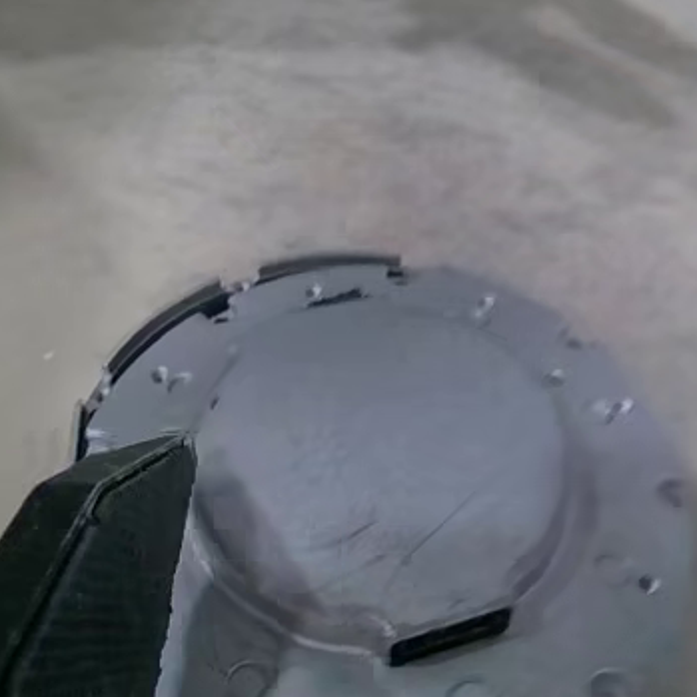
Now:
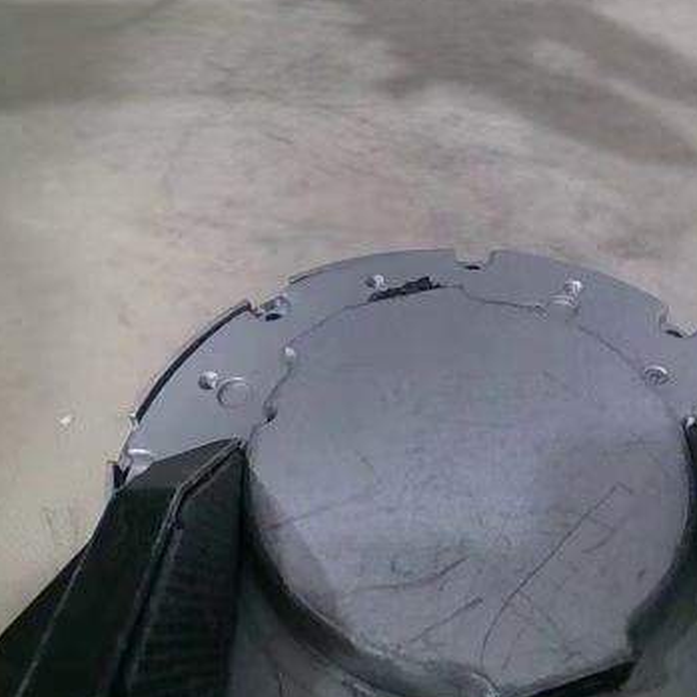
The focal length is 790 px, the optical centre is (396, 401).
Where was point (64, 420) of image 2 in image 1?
[48, 355]
